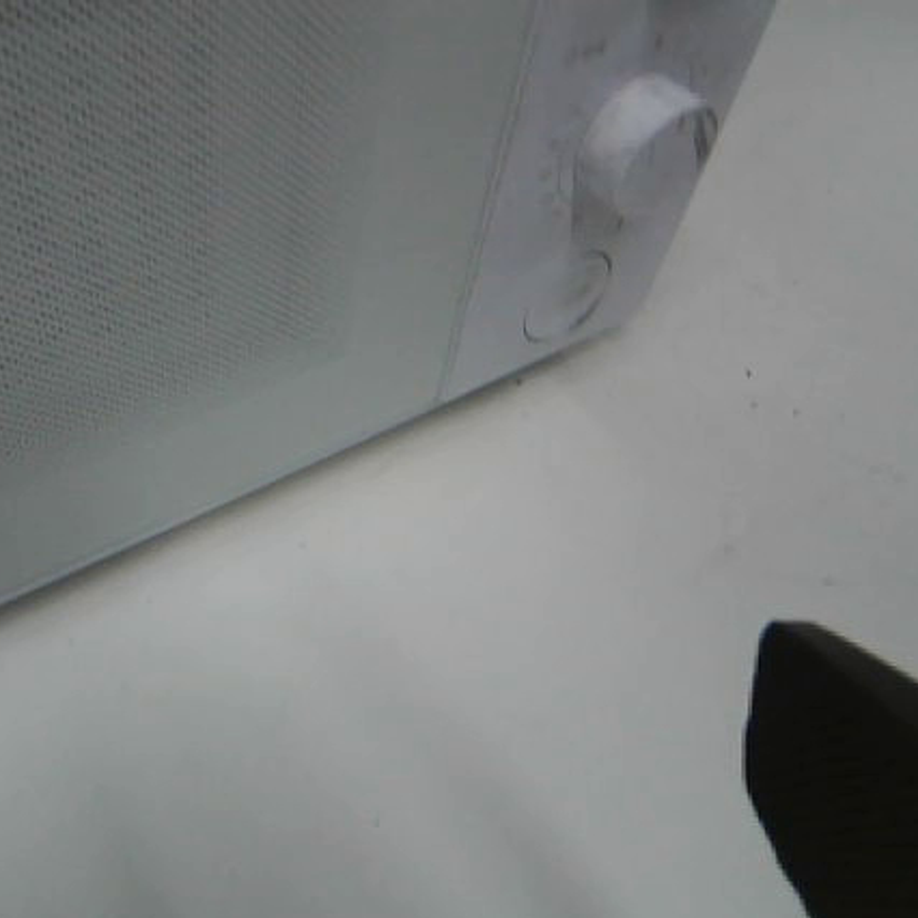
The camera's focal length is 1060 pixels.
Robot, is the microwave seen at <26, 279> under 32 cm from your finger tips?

yes

